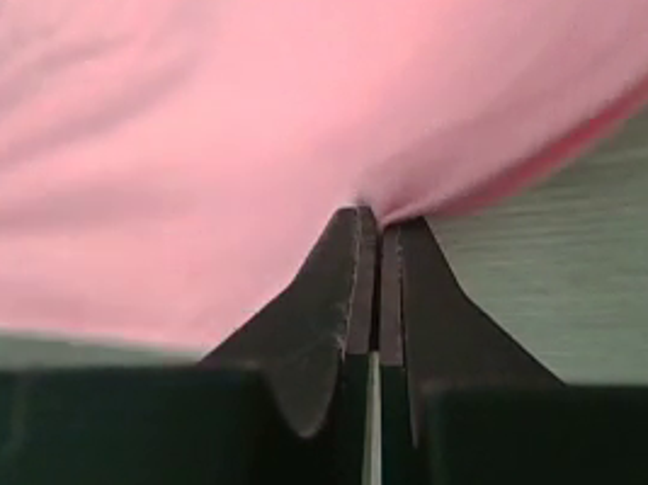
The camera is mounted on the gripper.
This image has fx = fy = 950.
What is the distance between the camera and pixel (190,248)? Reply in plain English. Close to 294mm.
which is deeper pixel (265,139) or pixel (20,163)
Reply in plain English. Pixel (20,163) is farther.
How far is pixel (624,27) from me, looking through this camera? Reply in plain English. 188mm or so.
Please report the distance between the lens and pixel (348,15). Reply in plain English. 239mm.
